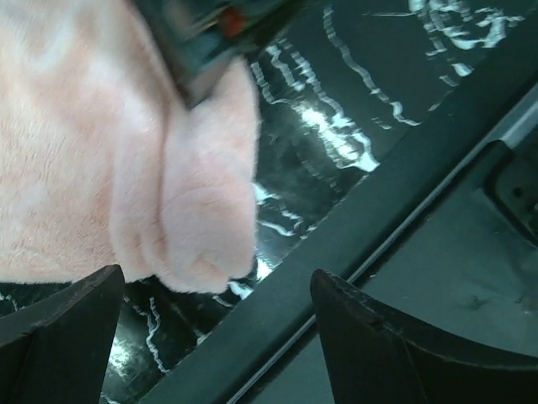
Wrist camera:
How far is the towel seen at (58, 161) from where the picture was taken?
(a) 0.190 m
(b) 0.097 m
a

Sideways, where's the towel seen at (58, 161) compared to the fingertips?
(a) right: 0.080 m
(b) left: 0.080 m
b

